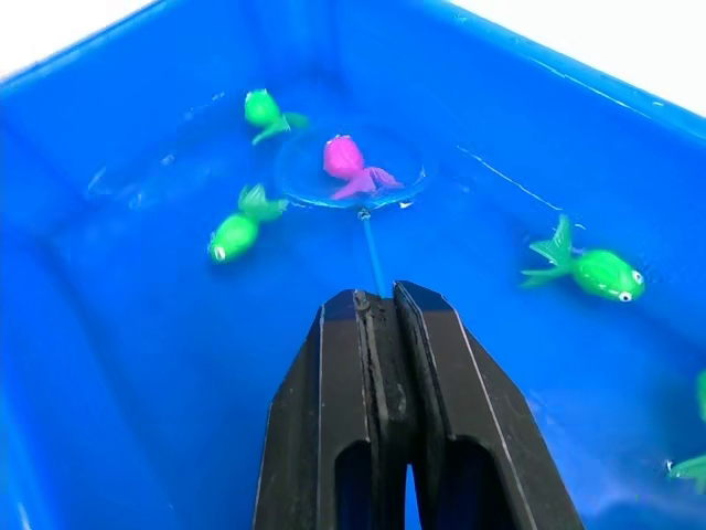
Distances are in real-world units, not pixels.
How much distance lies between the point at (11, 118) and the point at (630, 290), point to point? approximately 9.3 inches
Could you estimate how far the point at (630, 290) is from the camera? approximately 5.6 inches
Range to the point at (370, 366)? approximately 2.6 inches
